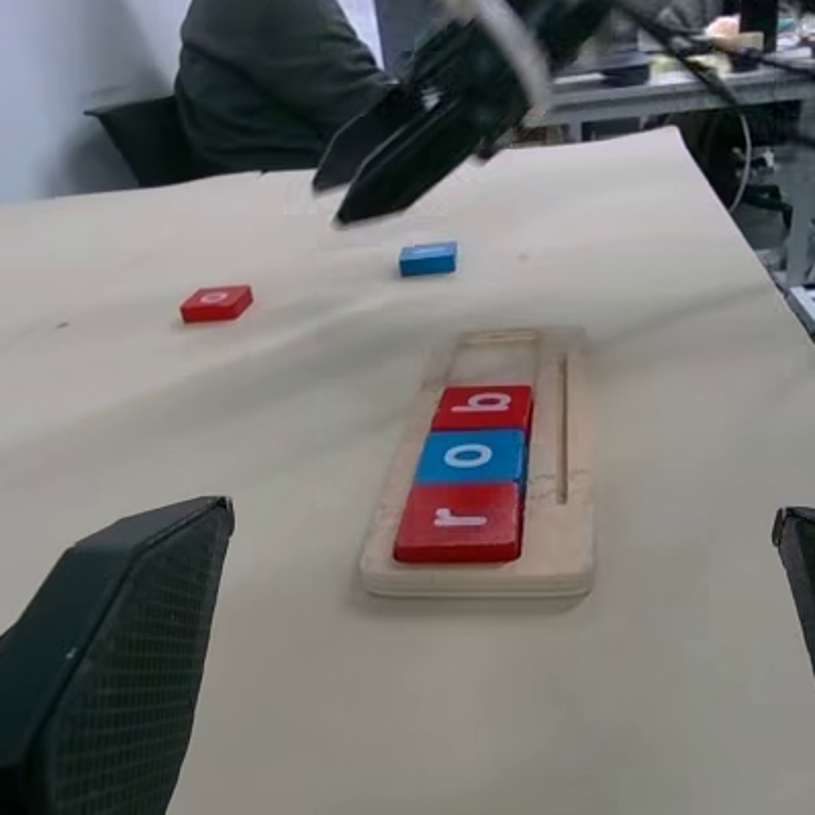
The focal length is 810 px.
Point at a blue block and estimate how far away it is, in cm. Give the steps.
Position in the image: (427, 258)
Edges: (398, 262), (457, 257)
Span in the image = sqrt((457 - 398)^2 + (262 - 257)^2) = 59 px
Physical span: about 3.0 cm
Distance = focal length * physical span / span in the image = 810 * 3.0 / 59 = 41.2 cm
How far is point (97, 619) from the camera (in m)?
0.066
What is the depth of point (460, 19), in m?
0.284
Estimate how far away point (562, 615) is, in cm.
18.4
